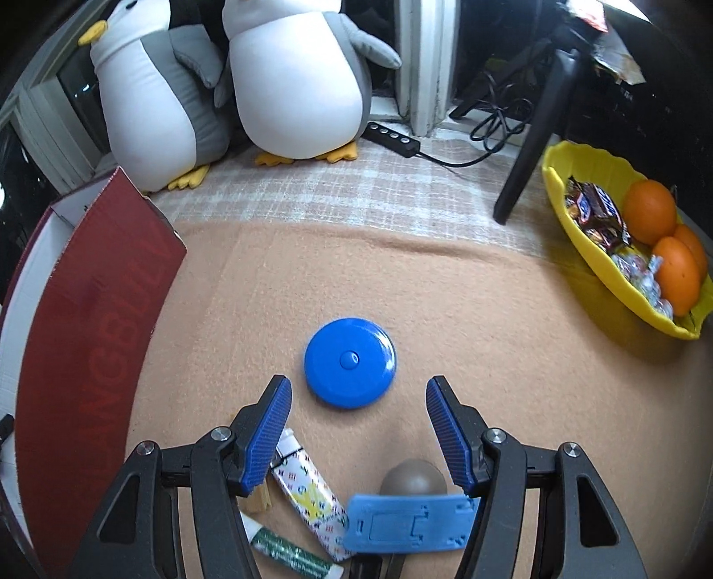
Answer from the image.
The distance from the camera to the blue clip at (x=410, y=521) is 10.2cm.
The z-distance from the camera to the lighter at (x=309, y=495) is 11.7cm.
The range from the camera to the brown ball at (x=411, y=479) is 12.4cm.
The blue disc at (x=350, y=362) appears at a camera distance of 14.2cm.
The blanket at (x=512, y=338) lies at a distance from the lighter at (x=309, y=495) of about 15.0cm.
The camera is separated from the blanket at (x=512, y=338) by 15.4cm.
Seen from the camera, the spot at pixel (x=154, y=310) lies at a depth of 17.2cm.
